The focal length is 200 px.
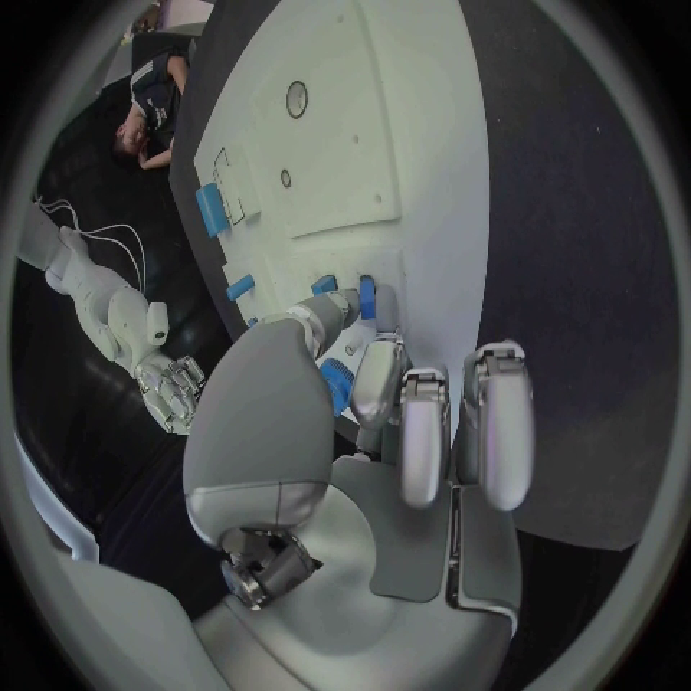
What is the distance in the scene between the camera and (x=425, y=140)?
77 millimetres

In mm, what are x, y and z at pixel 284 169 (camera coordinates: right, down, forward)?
(-53, -116, 130)

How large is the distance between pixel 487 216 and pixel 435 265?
4.0cm

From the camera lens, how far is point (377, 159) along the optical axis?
0.304 feet

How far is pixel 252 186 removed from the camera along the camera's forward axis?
165 millimetres

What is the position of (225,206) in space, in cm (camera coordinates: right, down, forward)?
(-16.3, -14.7, 20.2)

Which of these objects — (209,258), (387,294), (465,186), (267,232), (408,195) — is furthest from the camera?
(209,258)

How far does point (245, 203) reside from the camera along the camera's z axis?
0.167m

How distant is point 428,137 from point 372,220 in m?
0.053

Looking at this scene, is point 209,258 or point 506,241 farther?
point 209,258

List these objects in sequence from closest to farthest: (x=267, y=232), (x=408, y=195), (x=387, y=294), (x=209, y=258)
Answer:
1. (x=408, y=195)
2. (x=387, y=294)
3. (x=267, y=232)
4. (x=209, y=258)

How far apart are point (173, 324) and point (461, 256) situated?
1.183 meters

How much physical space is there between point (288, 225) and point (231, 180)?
0.093 meters

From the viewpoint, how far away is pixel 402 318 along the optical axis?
0.473 ft

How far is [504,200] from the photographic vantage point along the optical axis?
0.071 metres

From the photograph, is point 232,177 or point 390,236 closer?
point 390,236

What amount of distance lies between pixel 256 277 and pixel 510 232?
264mm

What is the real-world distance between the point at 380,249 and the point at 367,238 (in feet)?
0.045

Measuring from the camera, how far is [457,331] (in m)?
0.125

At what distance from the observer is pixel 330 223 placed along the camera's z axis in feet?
0.436

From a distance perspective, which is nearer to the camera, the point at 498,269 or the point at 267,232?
the point at 498,269

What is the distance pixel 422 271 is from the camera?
11.9 cm

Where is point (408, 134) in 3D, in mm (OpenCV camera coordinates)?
(32, -93, 80)
